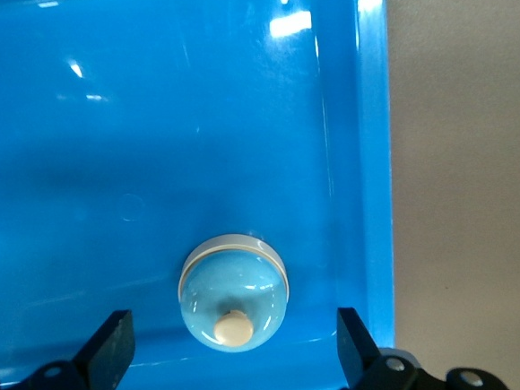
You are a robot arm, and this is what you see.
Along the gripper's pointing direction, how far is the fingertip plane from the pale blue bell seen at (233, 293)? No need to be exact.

About 1 centimeter

